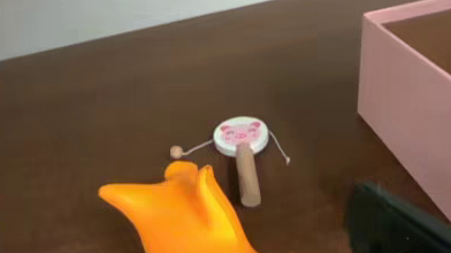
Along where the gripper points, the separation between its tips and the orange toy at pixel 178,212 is 9.3 centimeters.
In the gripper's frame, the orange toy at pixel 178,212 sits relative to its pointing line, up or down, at 10.3 centimeters down.
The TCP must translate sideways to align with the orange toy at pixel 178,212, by 0.5 centimeters right.
